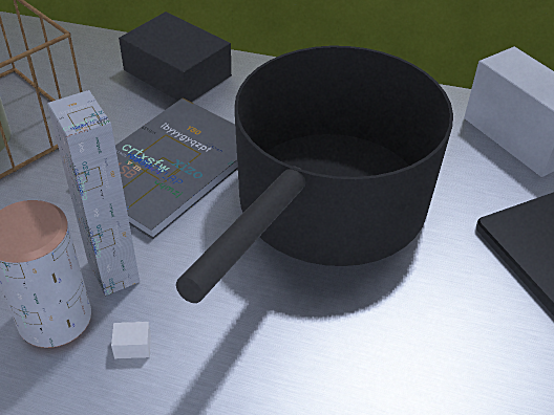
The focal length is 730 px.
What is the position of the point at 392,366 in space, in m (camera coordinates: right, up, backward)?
(0.097, -0.134, -0.615)

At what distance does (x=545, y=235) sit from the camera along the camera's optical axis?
71.0cm

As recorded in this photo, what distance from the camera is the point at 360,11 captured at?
113.9 cm

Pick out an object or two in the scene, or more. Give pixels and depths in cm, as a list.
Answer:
- book (174,164): 76.8 cm
- box (175,57): 84.9 cm
- block (530,110): 76.2 cm

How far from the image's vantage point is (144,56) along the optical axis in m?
0.863

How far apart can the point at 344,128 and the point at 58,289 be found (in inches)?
15.05

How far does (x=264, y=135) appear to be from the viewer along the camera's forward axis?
78.3cm

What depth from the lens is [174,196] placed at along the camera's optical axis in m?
0.733

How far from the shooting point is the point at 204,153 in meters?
0.781

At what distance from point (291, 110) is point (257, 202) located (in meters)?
0.239

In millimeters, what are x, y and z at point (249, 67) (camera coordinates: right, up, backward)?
(-36, 177, -920)

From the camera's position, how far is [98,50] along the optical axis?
0.942 meters

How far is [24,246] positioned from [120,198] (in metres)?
0.089

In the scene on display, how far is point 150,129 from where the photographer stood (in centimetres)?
80.8
